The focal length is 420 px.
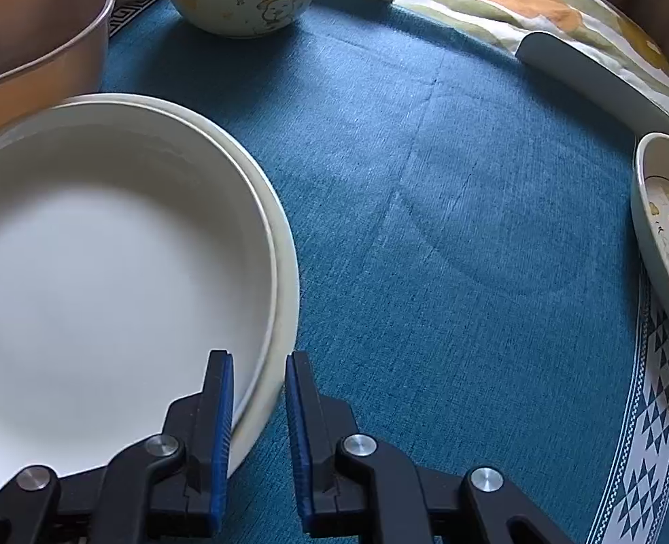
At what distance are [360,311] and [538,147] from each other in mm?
165

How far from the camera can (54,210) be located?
0.15 meters

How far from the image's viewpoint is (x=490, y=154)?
22.7 cm

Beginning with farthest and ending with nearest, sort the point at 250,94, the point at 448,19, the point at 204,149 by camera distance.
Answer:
the point at 448,19, the point at 250,94, the point at 204,149

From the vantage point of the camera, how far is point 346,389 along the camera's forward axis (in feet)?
0.54

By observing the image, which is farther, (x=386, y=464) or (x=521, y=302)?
(x=521, y=302)

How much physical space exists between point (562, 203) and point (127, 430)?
249 mm

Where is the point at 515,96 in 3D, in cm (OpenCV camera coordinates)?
(13.1, -11.8, 25.4)

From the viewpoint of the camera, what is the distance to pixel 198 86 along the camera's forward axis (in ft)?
0.71

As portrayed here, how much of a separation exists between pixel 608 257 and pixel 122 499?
0.853 ft

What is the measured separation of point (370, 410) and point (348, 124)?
147 millimetres

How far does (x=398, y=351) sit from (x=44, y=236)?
0.526 ft

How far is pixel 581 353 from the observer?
0.19m

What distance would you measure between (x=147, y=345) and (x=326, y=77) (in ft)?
0.61

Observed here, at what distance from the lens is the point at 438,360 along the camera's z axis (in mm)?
175

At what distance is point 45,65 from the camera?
0.14 metres

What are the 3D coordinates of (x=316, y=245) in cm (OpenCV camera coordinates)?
(-0.8, -1.2, 18.7)

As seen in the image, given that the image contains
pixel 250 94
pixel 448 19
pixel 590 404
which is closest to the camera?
pixel 590 404

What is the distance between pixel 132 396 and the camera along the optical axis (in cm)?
12.7

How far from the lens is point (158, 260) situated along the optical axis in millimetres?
146

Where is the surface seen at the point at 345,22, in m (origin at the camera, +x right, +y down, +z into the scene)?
(0.015, -0.176, 0.260)

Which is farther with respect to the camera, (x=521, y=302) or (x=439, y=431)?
(x=521, y=302)

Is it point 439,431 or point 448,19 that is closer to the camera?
point 439,431
